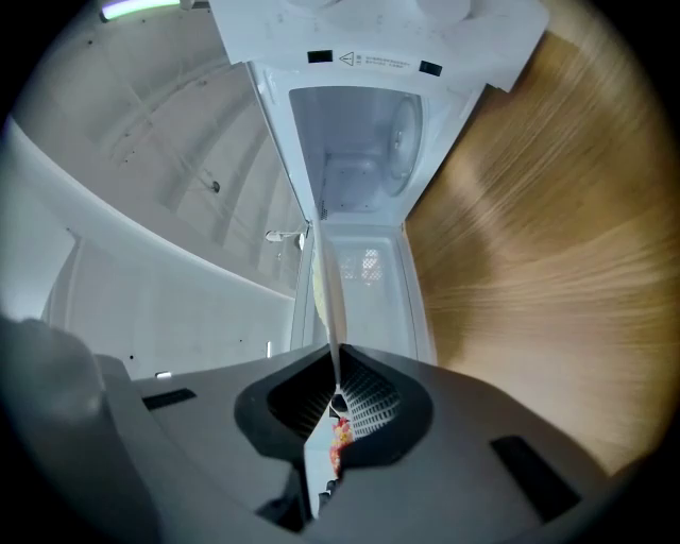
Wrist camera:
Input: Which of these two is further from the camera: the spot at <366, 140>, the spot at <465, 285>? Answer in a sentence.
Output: Depth comparison of the spot at <366, 140> and the spot at <465, 285>: the farther is the spot at <366, 140>.
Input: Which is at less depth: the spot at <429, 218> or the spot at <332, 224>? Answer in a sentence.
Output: Between the spot at <429, 218> and the spot at <332, 224>, the lens is nearest to the spot at <429, 218>.
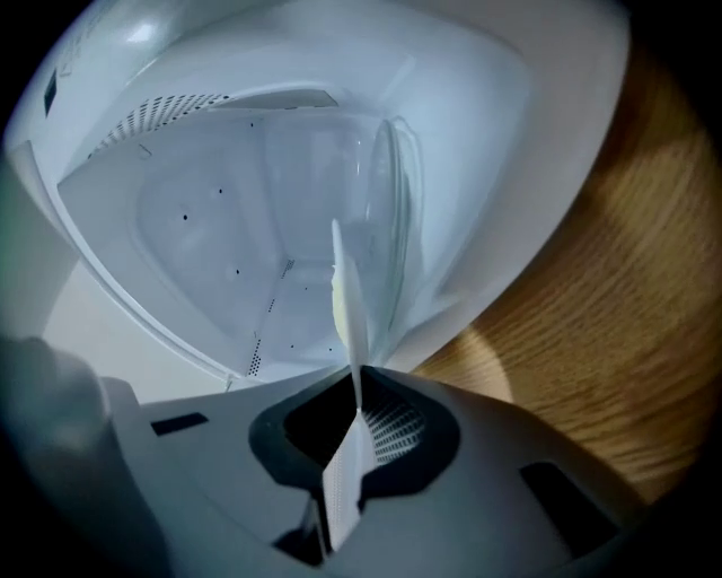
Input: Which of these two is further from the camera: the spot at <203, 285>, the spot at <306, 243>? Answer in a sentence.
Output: Depth comparison of the spot at <203, 285> and the spot at <306, 243>: the farther is the spot at <306, 243>.
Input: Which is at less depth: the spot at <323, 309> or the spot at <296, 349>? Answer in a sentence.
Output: Between the spot at <323, 309> and the spot at <296, 349>, the lens is nearest to the spot at <296, 349>.
